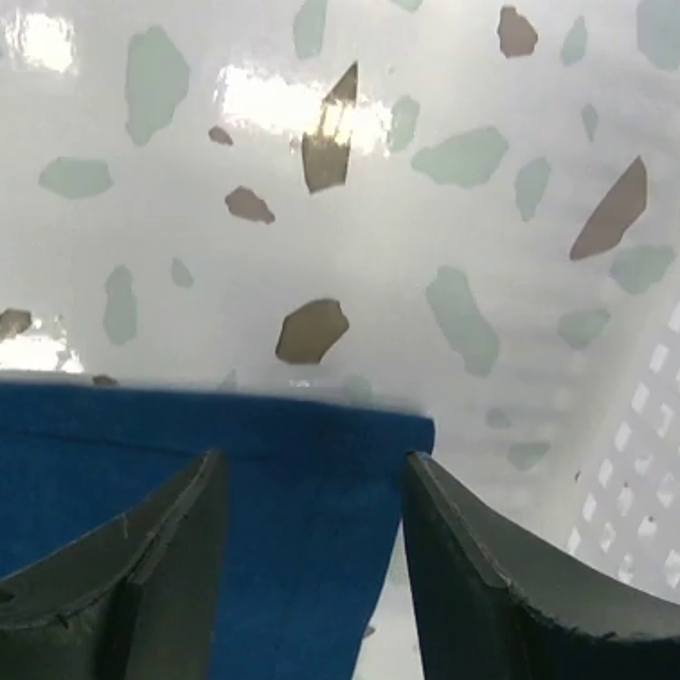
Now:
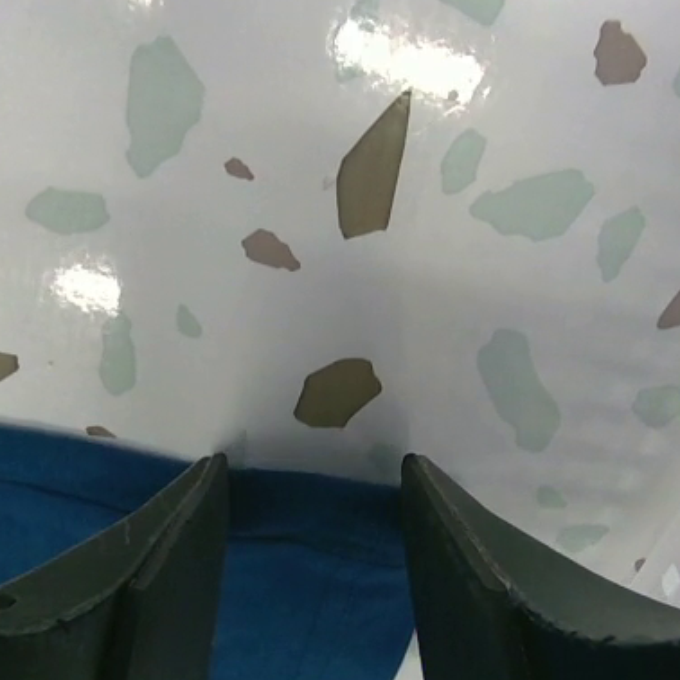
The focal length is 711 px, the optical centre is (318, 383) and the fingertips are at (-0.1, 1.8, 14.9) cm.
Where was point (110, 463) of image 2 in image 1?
[114, 408]
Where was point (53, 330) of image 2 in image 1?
[62, 286]
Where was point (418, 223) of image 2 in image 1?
[370, 177]
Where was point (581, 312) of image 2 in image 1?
[508, 248]
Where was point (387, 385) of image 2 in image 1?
[354, 322]
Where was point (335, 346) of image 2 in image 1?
[307, 288]
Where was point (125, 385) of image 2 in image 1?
[127, 335]
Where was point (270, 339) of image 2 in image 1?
[252, 284]
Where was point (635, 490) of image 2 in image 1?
[568, 407]
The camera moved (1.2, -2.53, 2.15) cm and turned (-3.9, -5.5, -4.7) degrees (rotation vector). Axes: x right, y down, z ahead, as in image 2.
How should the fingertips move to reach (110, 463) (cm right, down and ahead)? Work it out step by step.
In image 1: (114, 408)
Lens distortion: small
Corrected for the turn = (114, 408) rotated by (3.9, 5.5, 4.7) degrees = (187, 346)
Parallax in y = 346 - 463 = -117 px
Pixels from centre = 346 - 383 = -37 px
Depth = (focal length * move down - pixels from centre * move ahead) / parallax = (711 * (-2.53) - (-37) * 2.15) / (-117) = (-1798.83 - (-79.55)) / (-117) = -1719.28 / (-117) = 14.7 cm
Right of the camera = (x - centre x) * depth / focal length = (110 - 318) * 14.7 / 711 = -4.3 cm
Down from the camera = (y - centre y) * depth / focal length = (463 - 383) * 14.7 / 711 = 1.7 cm
From the fingertips = (right, down, depth) - fingertips = (-4.3, 1.7, 14.7) - (-0.1, 1.8, 14.9) = (-4.2, -0.1, -0.2) cm
Would closing now pinch that exact spot? maybe
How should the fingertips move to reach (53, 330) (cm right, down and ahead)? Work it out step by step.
In image 1: (62, 286)
Lens distortion: small
Corrected for the turn = (62, 286) rotated by (3.9, 5.5, 4.7) degrees = (145, 222)
Parallax in y = 222 - 330 = -108 px
Pixels from centre = 222 - 383 = -161 px
Depth = (focal length * move down - pixels from centre * move ahead) / parallax = (711 * (-2.53) - (-161) * 2.15) / (-108) = (-1798.83 - (-346.15)) / (-108) = -1452.68 / (-108) = 13.5 cm
Right of the camera = (x - centre x) * depth / focal length = (53 - 318) * 13.5 / 711 = -5.0 cm
Down from the camera = (y - centre y) * depth / focal length = (330 - 383) * 13.5 / 711 = -1.0 cm
From the fingertips = (right, down, depth) - fingertips = (-5.0, -1.0, 13.5) - (-0.1, 1.8, 14.9) = (-4.9, -2.8, -1.4) cm
Would closing now pinch that exact spot? no
